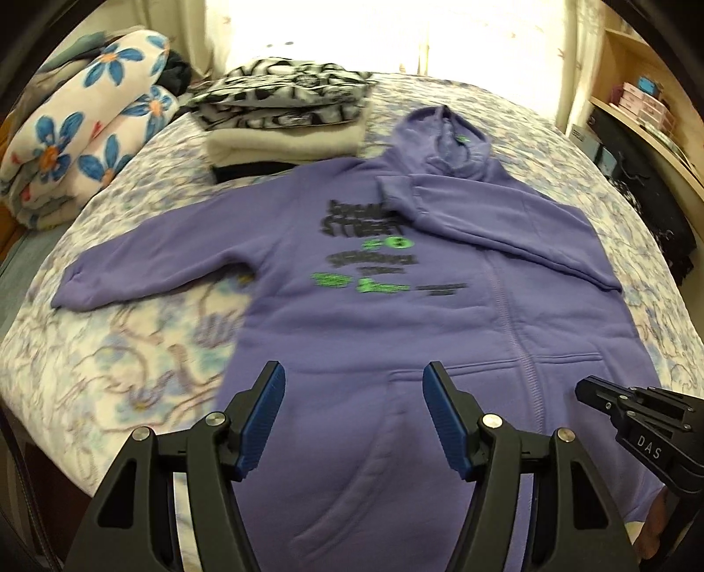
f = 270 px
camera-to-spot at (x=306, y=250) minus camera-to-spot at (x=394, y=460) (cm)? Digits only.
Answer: 12.7
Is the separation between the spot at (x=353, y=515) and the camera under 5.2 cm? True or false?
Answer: false
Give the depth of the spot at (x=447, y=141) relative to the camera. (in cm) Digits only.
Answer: 42.5
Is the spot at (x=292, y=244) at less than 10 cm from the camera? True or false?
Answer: false
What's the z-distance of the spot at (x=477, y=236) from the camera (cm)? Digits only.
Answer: 28.6
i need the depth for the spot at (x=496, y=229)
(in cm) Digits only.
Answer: 30.3
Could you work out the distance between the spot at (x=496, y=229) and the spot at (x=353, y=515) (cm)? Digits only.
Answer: 33.6
